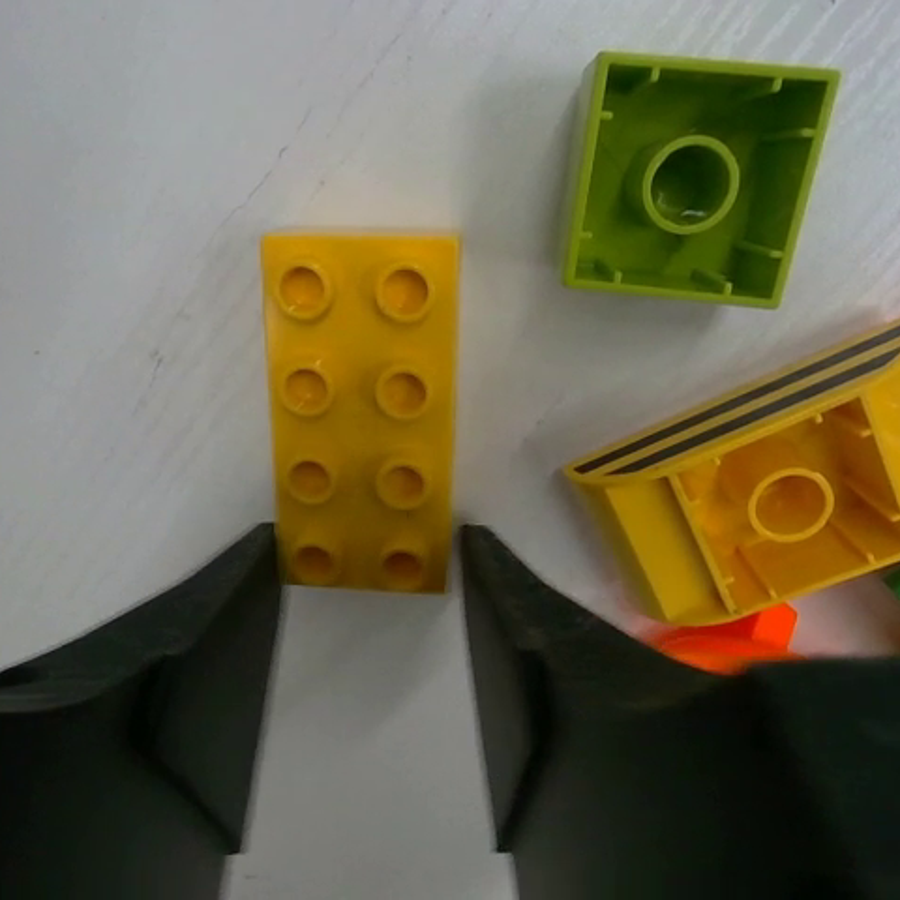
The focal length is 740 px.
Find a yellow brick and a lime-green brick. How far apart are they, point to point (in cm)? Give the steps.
Yellow brick: pixel (360, 308), depth ≈ 11.7 cm
Lime-green brick: pixel (694, 150), depth ≈ 10.5 cm
Offset across the image ≈ 5.3 cm
Depth offset = 11.7 − 10.5 = 1.2 cm
Straight-line distance = √(offset across the image² + depth offset²) = √(5.3² + 1.2²) = 5.4 cm
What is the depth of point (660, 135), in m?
0.11
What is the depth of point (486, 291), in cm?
13.4
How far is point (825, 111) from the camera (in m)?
0.10
